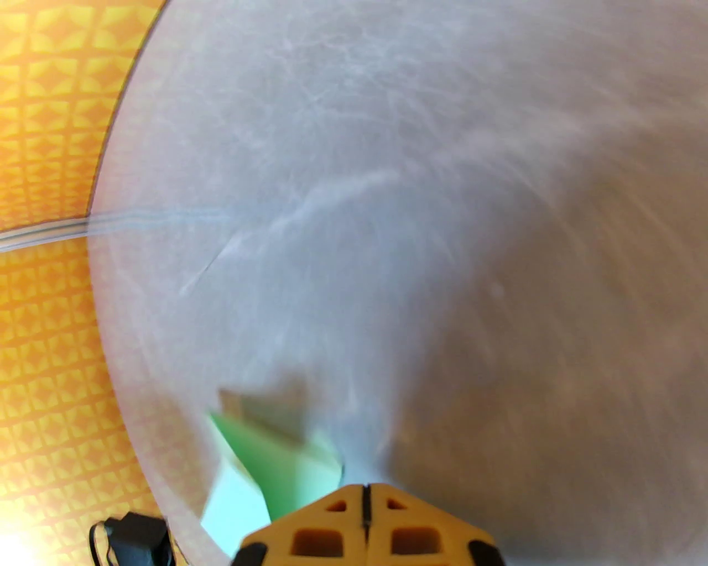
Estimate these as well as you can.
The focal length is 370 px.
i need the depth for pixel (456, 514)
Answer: Pixel (456, 514) sits about 8.3 cm away.
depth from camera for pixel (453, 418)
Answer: Somewhere near 8.0 cm.
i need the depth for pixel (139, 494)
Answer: Roughly 58.6 cm.
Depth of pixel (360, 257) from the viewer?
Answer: I'd say 9.0 cm.
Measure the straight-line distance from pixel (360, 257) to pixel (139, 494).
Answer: Roughly 79.1 cm.
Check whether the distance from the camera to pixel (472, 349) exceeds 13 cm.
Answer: No
